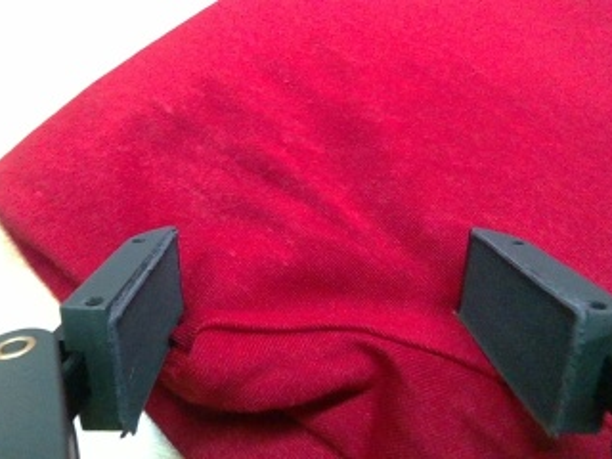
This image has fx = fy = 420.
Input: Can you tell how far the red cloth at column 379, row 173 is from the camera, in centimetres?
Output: Looks like 13 centimetres.
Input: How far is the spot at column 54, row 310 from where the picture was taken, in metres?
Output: Close to 0.11 metres.
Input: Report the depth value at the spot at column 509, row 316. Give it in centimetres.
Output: About 8 centimetres from the camera.
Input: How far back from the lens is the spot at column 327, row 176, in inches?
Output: Looks like 5 inches.
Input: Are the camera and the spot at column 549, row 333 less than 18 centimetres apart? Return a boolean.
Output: True
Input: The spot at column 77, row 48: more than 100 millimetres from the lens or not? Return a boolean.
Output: True
